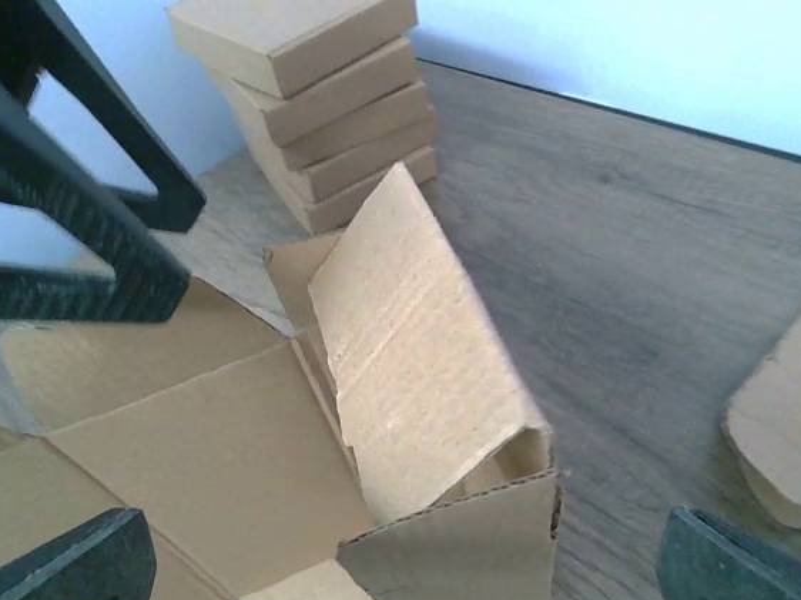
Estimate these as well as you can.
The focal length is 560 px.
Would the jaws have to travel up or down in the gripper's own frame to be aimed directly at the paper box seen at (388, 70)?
up
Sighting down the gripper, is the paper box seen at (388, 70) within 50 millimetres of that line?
nope
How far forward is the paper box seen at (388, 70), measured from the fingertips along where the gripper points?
0.417 metres
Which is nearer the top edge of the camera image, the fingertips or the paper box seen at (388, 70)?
the paper box seen at (388, 70)
